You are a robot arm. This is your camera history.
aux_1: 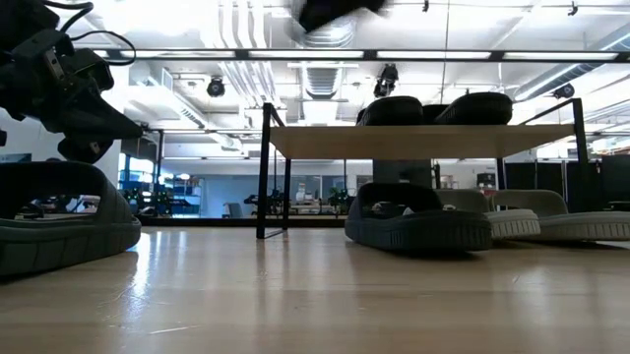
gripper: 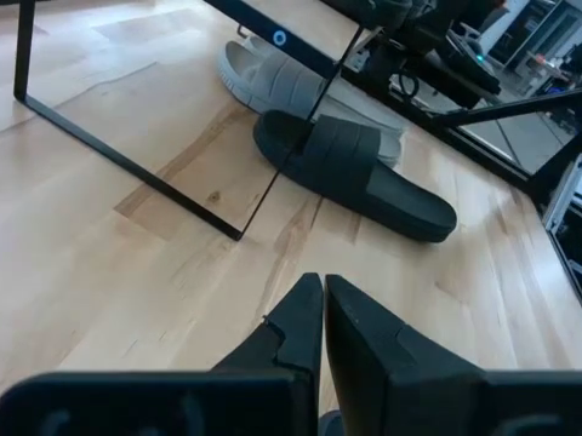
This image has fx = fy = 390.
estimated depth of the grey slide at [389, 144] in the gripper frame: 54.0 centimetres
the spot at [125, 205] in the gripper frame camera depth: 29.9 centimetres
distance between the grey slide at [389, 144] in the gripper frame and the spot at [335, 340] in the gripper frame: 48.7 centimetres
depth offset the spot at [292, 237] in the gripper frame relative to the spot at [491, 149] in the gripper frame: -42.7 centimetres
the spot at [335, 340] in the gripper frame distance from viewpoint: 8.6 centimetres
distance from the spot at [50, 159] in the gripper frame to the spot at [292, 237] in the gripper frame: 20.4 centimetres
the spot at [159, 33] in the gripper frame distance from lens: 52.0 centimetres
